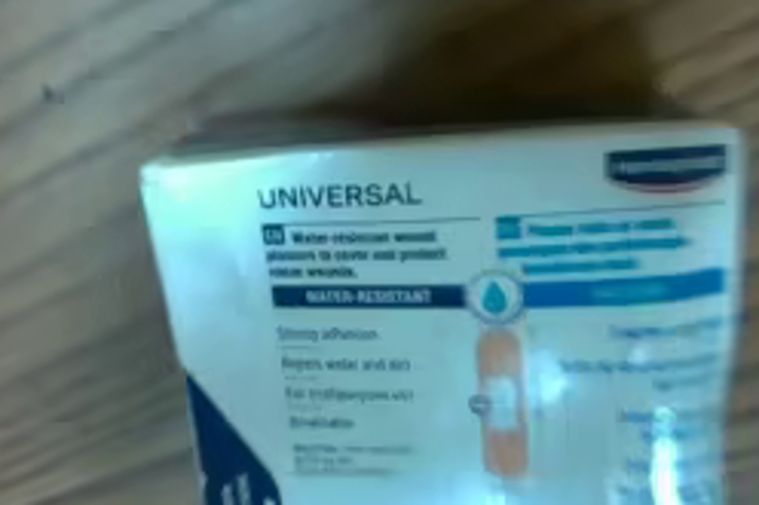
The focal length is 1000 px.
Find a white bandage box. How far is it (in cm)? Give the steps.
Position in the image: (457, 439)
Edges: (194, 430), (720, 430)
Apparent size = 720 - 194 = 526 px
Real size ≈ 7.4 cm
Distance = focal length × real size / apparent size = 1000 × 7.4 / 526 = 14.1 cm
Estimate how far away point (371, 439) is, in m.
0.140
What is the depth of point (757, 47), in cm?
16.2
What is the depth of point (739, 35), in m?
0.162
